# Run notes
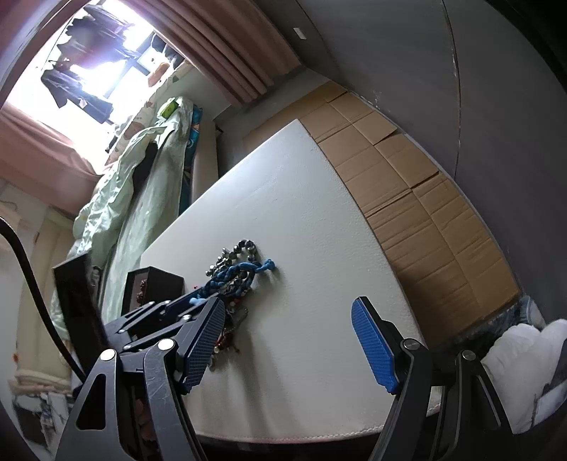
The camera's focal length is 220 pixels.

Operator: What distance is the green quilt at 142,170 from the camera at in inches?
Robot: approximately 26.7 in
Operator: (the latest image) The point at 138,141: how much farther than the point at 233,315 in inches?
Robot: approximately 17.1 in
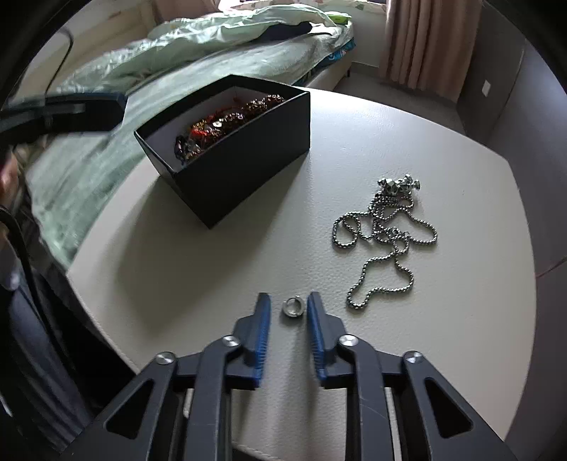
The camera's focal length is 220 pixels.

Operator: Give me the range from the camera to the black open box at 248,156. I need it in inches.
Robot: approximately 5.2 in
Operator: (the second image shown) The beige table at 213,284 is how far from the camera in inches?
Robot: approximately 5.2 in
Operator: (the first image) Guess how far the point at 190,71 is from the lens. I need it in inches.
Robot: approximately 42.3 in
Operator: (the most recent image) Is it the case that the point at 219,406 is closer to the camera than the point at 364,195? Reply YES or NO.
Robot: YES
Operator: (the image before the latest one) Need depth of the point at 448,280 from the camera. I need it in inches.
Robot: approximately 17.5 in
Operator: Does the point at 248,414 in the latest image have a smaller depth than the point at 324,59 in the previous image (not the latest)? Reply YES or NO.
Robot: YES
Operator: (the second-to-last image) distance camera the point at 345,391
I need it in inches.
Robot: approximately 5.1 in
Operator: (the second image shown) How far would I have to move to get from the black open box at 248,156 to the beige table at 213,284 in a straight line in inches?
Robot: approximately 3.3 in
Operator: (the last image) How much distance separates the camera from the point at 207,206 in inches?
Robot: approximately 5.3 in
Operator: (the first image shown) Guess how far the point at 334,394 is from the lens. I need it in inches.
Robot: approximately 5.2 in
